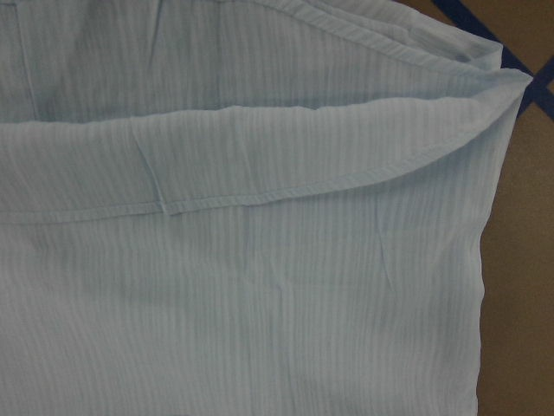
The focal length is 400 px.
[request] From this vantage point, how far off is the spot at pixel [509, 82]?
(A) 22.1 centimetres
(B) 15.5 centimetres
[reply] A
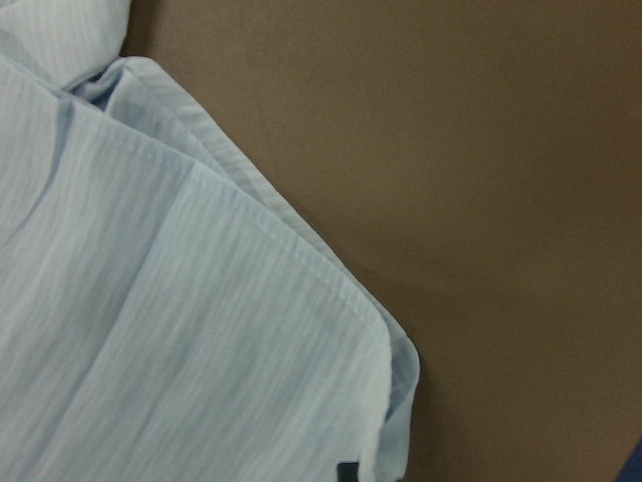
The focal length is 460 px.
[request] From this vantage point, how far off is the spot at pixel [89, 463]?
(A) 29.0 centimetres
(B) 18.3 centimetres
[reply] B
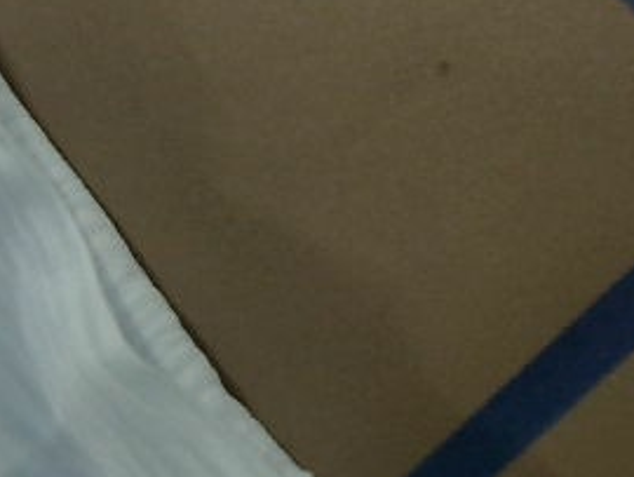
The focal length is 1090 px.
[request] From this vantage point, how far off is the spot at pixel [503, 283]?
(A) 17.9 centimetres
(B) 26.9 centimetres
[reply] A
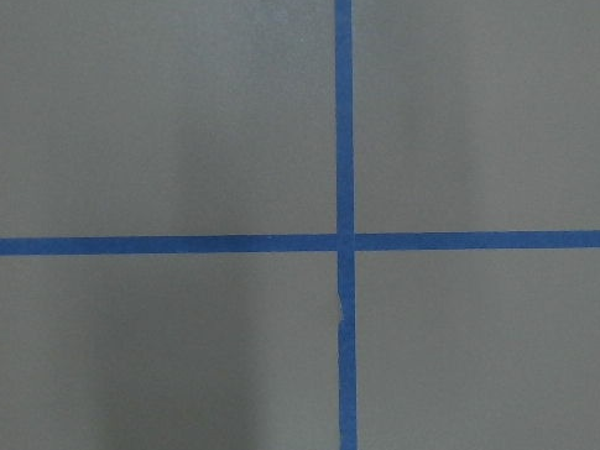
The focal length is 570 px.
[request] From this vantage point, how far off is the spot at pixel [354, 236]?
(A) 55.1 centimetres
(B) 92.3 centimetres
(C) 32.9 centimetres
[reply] C
